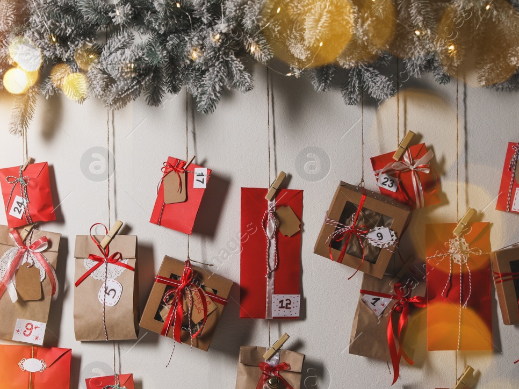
- What gripper opening do I need for the advent calendar gift at (x=271, y=254)?
[A] 2.2 inches
[B] 1.3 inches
[C] 3.7 inches
[D] 6.2 inches
- [C] 3.7 inches
- Estimate the actual length of the advent calendar gift at (x=271, y=254).
[A] 8.1 inches
[B] 3.8 inches
- [A] 8.1 inches
